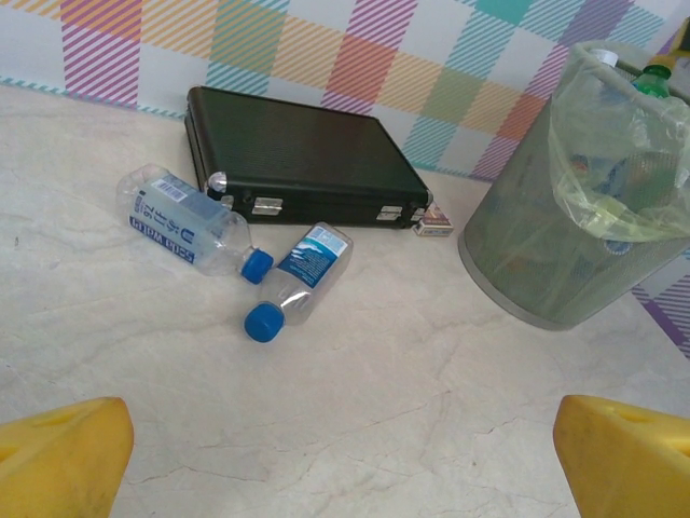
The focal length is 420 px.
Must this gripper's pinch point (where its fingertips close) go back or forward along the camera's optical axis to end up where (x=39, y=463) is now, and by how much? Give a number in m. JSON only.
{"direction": "back", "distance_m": 0.026}

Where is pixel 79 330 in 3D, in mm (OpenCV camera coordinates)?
(-210, 57, 339)

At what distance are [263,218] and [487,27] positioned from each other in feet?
1.525

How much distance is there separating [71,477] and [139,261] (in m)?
0.364

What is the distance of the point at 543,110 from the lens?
0.490 metres

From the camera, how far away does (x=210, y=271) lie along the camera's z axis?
413 millimetres

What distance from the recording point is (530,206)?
49.3 centimetres

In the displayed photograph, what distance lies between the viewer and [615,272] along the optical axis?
480 mm

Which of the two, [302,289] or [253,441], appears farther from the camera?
[302,289]

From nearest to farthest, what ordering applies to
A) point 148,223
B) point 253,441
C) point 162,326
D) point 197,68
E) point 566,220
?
point 253,441 → point 162,326 → point 148,223 → point 566,220 → point 197,68

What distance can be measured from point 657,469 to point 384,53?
0.664 m

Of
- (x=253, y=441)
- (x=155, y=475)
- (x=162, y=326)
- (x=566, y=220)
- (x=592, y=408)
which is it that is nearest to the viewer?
(x=592, y=408)

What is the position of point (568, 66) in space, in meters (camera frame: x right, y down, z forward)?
(0.249, -0.210, 0.453)

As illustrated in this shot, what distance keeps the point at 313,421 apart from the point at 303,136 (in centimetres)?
35.8

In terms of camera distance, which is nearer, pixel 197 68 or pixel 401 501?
pixel 401 501

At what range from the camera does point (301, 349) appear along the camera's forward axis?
1.331ft

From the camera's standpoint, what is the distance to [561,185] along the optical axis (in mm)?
448

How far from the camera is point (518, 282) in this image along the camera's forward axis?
0.536 metres

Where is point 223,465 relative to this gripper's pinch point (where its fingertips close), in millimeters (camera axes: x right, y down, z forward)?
(-86, 116, 217)

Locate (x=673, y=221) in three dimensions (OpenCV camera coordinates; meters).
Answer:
(0.322, -0.037, 0.403)

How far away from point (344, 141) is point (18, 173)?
1.237 feet

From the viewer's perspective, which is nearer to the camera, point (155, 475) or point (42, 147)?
point (155, 475)

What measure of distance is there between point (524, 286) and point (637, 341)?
0.255 metres

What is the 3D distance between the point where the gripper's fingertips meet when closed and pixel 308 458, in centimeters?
27.4

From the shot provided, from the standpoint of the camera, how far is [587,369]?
54.2cm

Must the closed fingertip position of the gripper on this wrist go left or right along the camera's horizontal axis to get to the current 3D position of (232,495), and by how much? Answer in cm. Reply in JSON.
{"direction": "left", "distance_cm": 7.6}

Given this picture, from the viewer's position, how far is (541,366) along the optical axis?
51.3cm
